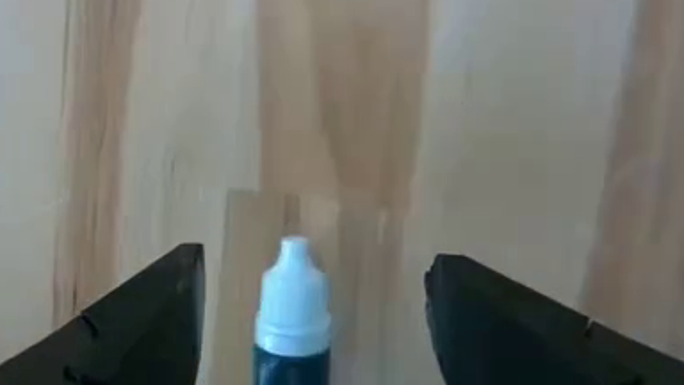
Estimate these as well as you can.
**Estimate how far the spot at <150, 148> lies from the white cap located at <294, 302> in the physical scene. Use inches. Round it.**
2 inches

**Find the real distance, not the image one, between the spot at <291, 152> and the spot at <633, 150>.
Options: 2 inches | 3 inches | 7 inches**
3 inches

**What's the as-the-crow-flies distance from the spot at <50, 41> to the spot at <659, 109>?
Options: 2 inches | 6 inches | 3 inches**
6 inches

